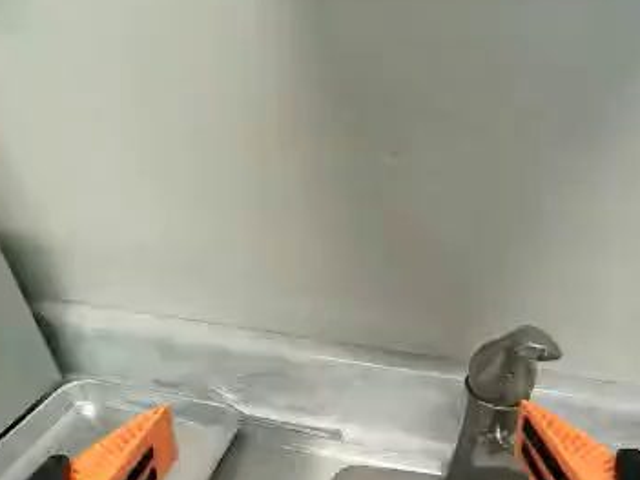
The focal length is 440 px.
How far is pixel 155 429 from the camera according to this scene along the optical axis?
0.519 ft

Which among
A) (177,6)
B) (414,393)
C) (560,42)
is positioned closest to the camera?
(560,42)

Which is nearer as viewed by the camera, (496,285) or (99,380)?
(496,285)

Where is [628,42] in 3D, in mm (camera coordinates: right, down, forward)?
(204, -128, 300)

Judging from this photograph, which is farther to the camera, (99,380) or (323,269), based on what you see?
(99,380)

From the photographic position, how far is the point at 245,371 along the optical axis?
19.15 inches

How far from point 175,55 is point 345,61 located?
14.2 centimetres

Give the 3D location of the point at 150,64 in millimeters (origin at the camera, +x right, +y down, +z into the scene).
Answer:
(-141, -142, 401)

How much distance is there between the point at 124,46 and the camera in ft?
1.31

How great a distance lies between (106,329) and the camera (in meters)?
0.53

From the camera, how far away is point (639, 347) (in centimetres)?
37.6

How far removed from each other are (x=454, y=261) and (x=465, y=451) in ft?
0.54

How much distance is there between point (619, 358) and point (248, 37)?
0.43 meters

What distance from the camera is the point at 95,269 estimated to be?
1.703 feet

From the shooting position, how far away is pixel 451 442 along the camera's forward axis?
1.430 ft

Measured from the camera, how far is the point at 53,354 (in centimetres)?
55.3

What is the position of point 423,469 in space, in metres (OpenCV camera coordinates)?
(0.107, 0.237, 0.409)

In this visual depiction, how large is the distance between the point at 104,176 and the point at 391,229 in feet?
0.95

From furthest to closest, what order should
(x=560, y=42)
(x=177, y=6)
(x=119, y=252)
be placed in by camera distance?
(x=119, y=252) > (x=177, y=6) > (x=560, y=42)

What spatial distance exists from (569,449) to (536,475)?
24 mm

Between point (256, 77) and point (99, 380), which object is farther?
point (99, 380)

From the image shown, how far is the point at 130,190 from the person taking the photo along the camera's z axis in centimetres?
46.0

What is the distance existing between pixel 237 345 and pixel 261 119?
24.2 cm
